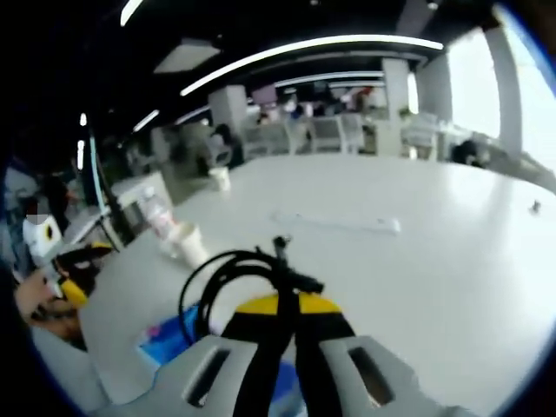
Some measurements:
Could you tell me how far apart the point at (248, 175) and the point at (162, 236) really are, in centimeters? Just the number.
52.1

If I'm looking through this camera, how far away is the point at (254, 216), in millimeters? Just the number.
484

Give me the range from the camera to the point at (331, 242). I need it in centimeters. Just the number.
35.1

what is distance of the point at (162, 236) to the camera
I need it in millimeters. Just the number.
341

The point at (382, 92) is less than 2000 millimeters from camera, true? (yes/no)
no

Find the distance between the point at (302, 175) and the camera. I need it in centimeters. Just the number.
69.3

